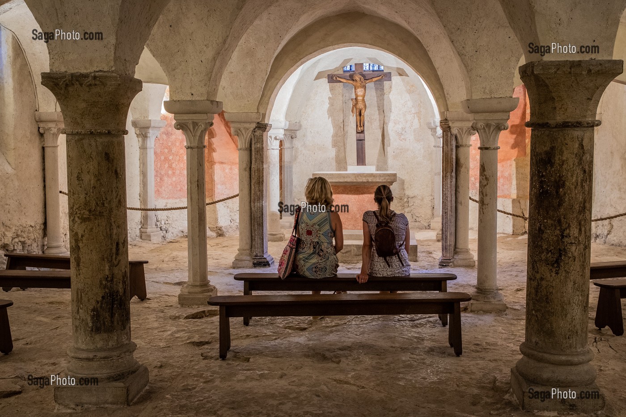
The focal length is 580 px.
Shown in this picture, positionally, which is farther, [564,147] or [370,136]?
[370,136]

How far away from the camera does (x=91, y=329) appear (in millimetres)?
3635

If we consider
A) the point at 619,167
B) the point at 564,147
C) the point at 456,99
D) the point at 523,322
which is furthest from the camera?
the point at 619,167

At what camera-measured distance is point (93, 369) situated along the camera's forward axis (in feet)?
11.8

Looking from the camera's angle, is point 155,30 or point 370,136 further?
point 370,136

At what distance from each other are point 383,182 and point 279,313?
5.90m

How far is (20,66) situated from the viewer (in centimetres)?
853

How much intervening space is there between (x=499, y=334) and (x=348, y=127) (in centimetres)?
1036

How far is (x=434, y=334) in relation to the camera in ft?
16.9

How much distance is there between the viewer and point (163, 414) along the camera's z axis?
136 inches

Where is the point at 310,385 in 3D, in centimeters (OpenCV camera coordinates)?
(-2, 120, 392)

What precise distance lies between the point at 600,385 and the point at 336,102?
1194 centimetres

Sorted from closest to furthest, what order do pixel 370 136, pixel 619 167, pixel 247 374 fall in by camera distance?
1. pixel 247 374
2. pixel 619 167
3. pixel 370 136

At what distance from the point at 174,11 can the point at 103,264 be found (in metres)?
3.48

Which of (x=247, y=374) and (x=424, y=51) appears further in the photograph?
(x=424, y=51)

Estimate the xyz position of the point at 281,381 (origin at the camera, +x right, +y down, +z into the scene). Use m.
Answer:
(-0.22, 1.19, 4.02)

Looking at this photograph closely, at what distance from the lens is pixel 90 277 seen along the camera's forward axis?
362 cm

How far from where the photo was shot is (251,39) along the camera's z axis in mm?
8320

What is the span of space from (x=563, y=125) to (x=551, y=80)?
27 cm

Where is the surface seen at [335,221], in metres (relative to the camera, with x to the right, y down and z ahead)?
(0.19, 0.11, 4.96)

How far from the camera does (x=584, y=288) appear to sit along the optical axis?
345 cm

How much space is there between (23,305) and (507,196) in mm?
10002

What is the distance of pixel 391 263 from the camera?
5.21 meters
